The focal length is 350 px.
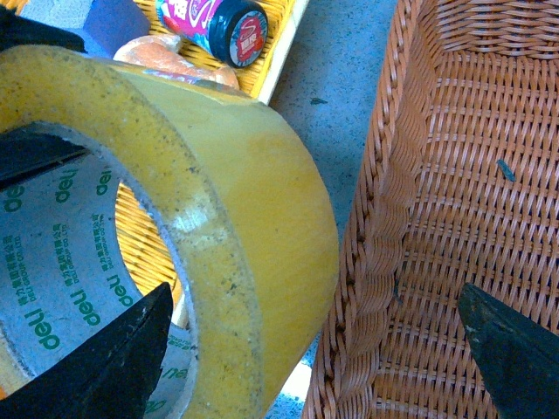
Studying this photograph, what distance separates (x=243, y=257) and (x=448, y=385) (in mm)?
197

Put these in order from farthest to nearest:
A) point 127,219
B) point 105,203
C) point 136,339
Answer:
point 127,219 > point 105,203 > point 136,339

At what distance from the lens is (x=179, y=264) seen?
6.6cm

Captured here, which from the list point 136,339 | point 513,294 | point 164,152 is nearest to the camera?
point 164,152

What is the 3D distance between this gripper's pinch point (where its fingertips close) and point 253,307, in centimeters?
3.9

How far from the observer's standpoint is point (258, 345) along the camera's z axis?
0.065m

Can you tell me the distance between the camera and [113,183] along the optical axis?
130 millimetres

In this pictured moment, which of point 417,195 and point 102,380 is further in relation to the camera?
point 417,195

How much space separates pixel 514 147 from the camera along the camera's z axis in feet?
0.740

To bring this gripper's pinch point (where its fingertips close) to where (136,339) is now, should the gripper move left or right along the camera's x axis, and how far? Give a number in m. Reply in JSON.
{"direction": "left", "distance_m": 0.043}

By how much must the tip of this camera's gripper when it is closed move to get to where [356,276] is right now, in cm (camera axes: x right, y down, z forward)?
(3.0, 0.8, 7.1)

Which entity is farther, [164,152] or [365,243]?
[365,243]

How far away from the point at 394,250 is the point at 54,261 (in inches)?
6.87

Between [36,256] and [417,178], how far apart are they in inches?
8.36

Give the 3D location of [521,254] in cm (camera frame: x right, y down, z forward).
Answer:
(14.7, 2.5, 21.1)

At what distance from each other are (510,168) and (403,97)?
91mm

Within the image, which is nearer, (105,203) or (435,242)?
(105,203)

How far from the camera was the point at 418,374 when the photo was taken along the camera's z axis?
0.204 m

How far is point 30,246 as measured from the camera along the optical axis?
0.365 feet

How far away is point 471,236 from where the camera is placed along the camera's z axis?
21.7 centimetres

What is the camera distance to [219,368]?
68 mm

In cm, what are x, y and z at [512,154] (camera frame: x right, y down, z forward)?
(15.3, -3.9, 22.7)

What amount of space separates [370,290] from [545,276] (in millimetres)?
110

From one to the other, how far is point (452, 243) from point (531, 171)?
70 mm

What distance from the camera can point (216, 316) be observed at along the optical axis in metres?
0.066

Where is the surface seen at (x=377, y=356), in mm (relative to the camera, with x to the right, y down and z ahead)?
(59, 86, 209)

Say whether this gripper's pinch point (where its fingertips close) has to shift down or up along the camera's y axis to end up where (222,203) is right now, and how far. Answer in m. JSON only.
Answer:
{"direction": "up", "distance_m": 0.024}
